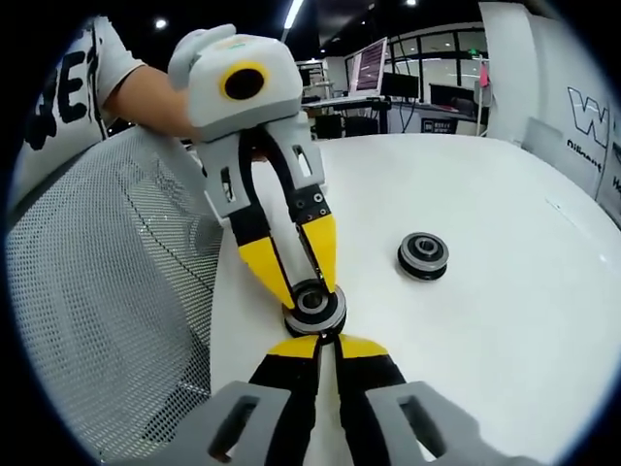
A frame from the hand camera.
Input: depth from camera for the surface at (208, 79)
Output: It's 7.2 centimeters away.
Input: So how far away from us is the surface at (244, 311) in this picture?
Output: It's roughly 14.7 centimeters from the lens.
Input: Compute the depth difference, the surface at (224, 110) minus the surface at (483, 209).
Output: Just about -12.2 centimeters.
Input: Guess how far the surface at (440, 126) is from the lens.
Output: The camera is 159.9 centimeters from the surface at (440, 126).
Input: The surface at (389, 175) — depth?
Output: Somewhere near 30.3 centimeters.
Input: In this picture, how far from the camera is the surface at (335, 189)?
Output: That's 28.1 centimeters.
